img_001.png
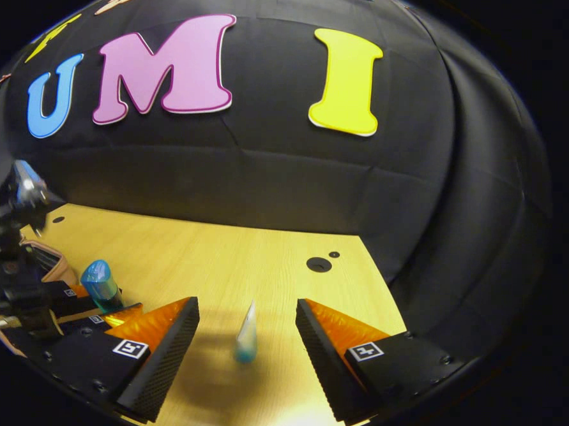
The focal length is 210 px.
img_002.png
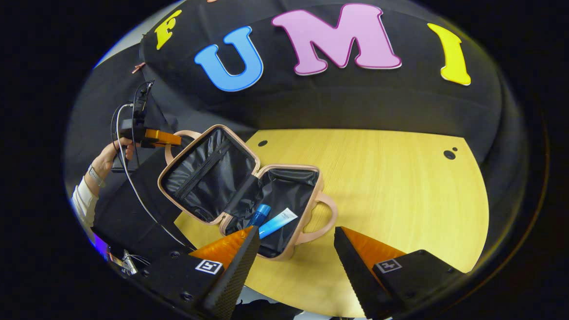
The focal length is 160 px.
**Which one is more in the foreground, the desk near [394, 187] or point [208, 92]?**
The desk near [394, 187].

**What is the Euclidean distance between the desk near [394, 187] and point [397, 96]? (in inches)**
14.1 inches.

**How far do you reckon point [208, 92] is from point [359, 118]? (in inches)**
29.1 inches.

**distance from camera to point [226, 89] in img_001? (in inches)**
12.7 inches.

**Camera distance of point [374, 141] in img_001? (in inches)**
16.1 inches.

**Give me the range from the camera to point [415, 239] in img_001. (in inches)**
22.7 inches.

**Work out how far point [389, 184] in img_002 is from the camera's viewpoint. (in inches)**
15.4 inches.

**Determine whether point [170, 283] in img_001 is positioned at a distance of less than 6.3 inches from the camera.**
No.

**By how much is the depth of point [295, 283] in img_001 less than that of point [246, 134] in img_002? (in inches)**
22.1 inches.

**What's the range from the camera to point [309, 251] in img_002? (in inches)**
12.8 inches.

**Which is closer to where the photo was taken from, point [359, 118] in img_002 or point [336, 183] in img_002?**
Point [336, 183] in img_002.

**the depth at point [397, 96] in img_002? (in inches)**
15.7 inches.

